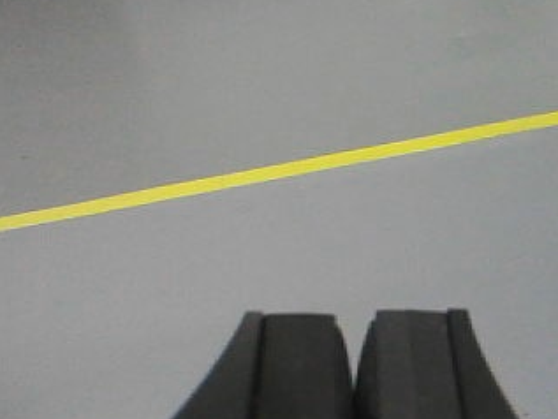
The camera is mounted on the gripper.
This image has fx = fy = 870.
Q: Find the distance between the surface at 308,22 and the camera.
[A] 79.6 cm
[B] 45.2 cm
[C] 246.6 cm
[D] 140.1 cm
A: [C]
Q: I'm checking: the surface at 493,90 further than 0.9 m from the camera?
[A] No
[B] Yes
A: [B]
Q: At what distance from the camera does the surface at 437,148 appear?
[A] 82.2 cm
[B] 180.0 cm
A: [B]
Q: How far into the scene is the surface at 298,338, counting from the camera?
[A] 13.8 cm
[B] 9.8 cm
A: [A]
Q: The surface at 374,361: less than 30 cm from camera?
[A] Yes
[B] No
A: [A]
